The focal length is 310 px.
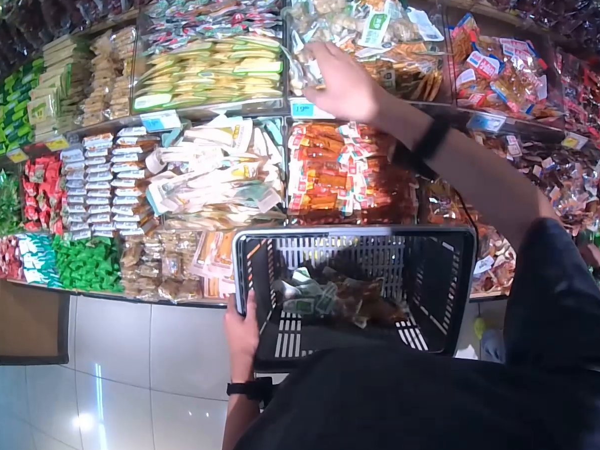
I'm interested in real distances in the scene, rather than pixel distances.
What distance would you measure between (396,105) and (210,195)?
0.433 meters

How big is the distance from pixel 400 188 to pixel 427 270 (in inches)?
10.27

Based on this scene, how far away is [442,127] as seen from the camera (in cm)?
68.3

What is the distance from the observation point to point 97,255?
0.820 meters

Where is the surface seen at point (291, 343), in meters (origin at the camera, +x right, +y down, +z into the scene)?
(-0.021, 0.287, 0.706)

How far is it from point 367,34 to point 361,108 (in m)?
0.225

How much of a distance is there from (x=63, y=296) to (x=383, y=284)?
5.800 feet

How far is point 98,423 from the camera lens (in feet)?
10.848

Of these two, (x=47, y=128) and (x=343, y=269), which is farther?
(x=343, y=269)

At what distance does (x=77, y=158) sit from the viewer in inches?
24.21

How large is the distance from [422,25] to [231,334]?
0.694 m

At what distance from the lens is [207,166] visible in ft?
2.065

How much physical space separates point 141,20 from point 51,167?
1.777ft

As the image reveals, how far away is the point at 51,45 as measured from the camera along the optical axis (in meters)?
0.470

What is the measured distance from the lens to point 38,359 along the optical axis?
124.6cm

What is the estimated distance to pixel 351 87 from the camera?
1.126 ft

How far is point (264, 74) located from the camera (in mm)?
493

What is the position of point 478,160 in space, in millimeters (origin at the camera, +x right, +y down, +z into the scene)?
(208, -77, 309)

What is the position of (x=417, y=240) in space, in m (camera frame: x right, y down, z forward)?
(0.322, 0.040, 0.796)

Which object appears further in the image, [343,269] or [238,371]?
[343,269]
